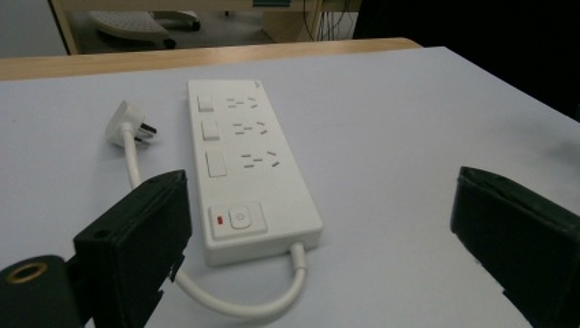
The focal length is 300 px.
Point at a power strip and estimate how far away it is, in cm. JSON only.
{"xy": [259, 212], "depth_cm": 21.7}
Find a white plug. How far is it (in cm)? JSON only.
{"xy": [127, 119], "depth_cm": 25.1}
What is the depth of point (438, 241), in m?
0.26
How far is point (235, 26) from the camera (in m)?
2.11
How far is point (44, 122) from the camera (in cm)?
27.9
